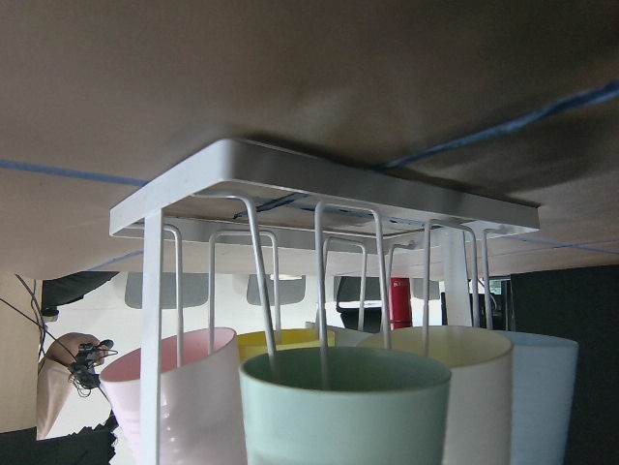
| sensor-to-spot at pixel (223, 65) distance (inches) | 4.2 |
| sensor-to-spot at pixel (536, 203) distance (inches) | 10.7 |
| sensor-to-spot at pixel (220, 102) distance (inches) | 4.9 |
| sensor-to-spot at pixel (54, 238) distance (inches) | 12.8 |
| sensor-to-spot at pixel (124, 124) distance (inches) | 5.4 |
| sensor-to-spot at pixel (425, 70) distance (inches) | 4.4 |
